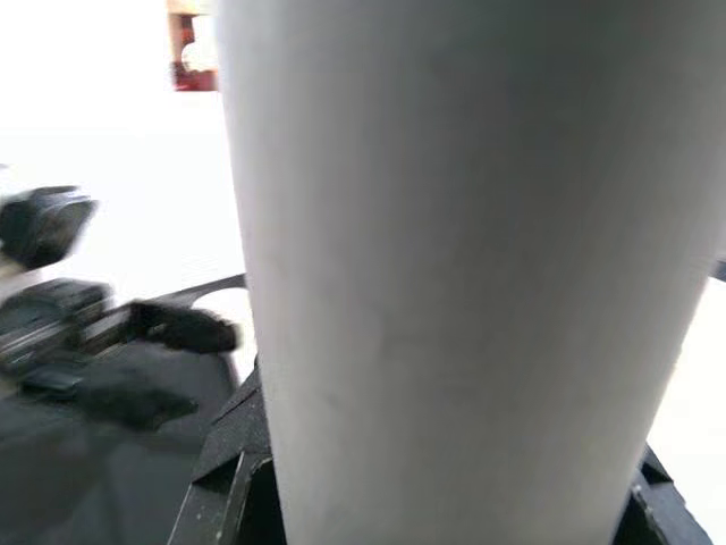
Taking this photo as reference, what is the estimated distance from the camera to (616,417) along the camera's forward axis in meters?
0.052

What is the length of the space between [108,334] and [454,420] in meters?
0.272

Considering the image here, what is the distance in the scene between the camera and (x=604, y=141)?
41 millimetres

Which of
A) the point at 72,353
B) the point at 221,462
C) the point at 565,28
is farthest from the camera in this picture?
the point at 72,353

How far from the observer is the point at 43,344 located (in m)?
0.232

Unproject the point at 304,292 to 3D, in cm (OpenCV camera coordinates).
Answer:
(-0.6, 0.2, 5.1)

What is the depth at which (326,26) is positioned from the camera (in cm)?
4.1

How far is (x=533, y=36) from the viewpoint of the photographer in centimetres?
3.7

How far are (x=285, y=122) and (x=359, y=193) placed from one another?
11mm

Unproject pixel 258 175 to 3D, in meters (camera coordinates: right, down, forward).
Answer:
(-0.011, -0.010, 0.050)

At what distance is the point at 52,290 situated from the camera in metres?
0.245

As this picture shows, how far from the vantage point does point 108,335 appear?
0.885 ft

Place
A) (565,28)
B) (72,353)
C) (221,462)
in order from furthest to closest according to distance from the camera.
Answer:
(72,353)
(221,462)
(565,28)

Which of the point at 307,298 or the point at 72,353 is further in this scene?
the point at 72,353

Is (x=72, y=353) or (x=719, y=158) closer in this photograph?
(x=719, y=158)

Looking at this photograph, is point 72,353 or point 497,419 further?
point 72,353

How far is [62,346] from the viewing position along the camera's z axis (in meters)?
0.241

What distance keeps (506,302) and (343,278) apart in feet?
0.054

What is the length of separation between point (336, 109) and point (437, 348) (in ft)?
0.084

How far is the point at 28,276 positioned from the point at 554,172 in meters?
0.276

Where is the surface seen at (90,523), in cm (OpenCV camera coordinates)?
(-14.2, 13.3, 24.1)

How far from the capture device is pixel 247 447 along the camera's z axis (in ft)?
0.216
